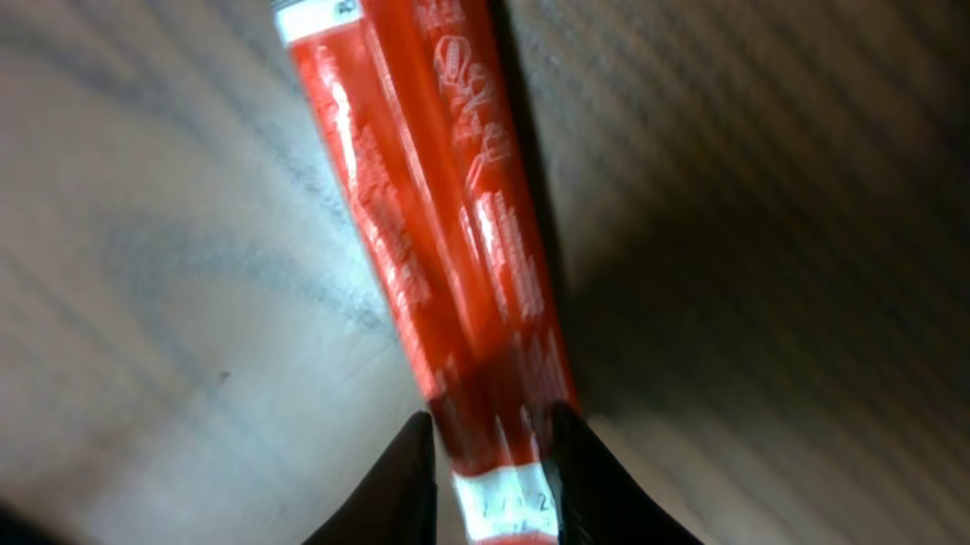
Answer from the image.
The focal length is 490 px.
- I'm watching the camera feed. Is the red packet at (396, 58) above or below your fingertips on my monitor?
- The red packet at (396, 58) appears above the fingertips in the camera image.
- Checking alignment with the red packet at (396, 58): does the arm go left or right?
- Left for the red packet at (396, 58).
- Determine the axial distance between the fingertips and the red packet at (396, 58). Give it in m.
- 0.007m or so.
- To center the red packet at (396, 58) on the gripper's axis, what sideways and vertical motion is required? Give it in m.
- Move 0.012m left and 0.070m up.
